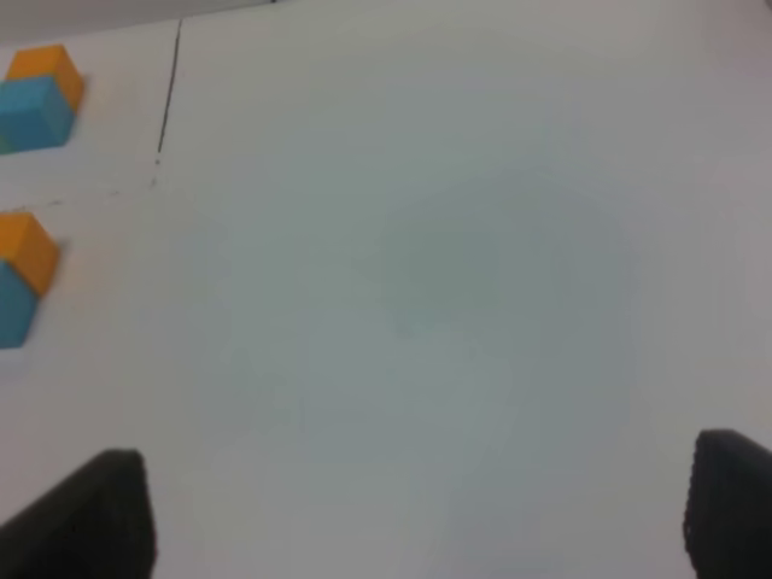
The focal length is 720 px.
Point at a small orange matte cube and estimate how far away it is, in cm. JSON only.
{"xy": [28, 247], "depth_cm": 42.7}
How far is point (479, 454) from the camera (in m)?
0.343
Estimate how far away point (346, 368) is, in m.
0.381
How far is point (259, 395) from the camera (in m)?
0.378
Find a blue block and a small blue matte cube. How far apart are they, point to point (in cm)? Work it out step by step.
Blue block: pixel (36, 115), depth ≈ 49.0 cm
Small blue matte cube: pixel (19, 290), depth ≈ 42.0 cm
Offset across the image ≈ 11.9 cm
Depth offset = 49.0 - 42.0 = 7.0 cm
Distance = √(offset across the image² + depth offset²) = √(11.9² + 7.0²) = 13.8 cm
